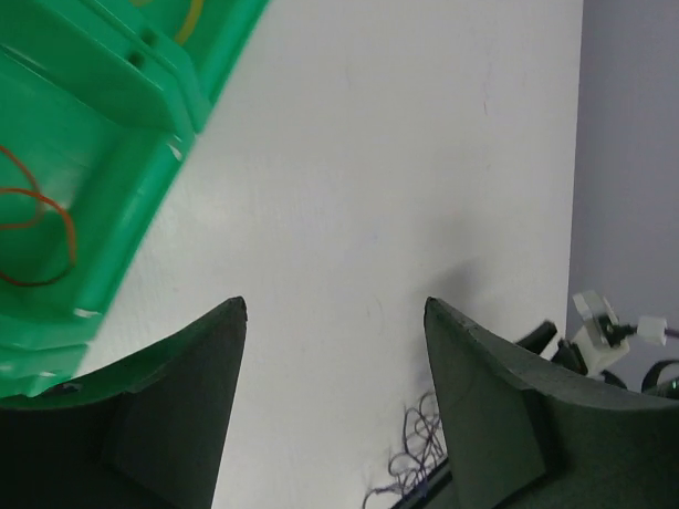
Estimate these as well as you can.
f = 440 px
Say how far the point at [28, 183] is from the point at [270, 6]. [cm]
18.8 cm.
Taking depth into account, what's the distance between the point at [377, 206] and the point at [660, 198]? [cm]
56.1 cm.
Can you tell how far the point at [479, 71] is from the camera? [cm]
48.3 cm.
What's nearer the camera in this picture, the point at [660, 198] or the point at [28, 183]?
The point at [28, 183].
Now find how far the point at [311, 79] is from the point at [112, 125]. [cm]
15.2 cm.
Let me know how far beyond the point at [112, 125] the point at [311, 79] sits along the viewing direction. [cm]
9.9 cm.
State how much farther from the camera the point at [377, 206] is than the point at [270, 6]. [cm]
9.7 cm.
